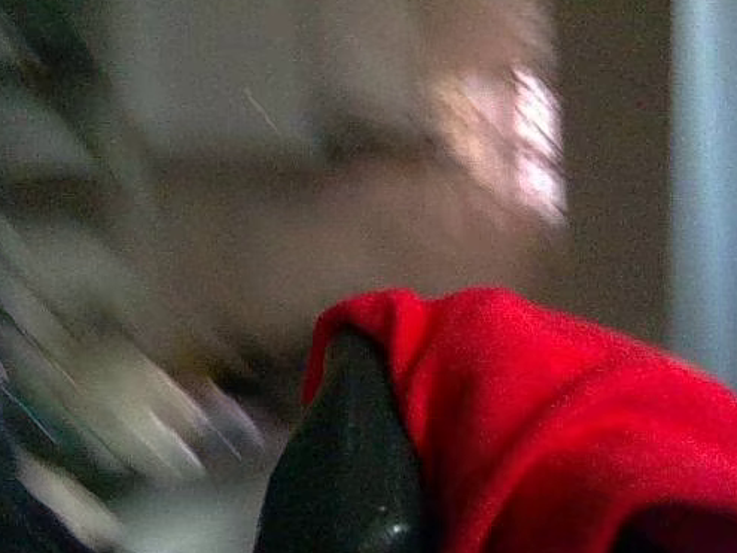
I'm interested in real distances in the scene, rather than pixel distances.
The direct distance between point (367,397) and point (511,318) works out to 2 centimeters.
In this image, the depth of point (501,331) is roughly 7 centimeters.
Seen from the camera, point (512,336) lies at a depth of 7 centimeters.
Point (381,444) is at a depth of 6 centimeters.
The depth of point (378,404) is 6 centimeters.
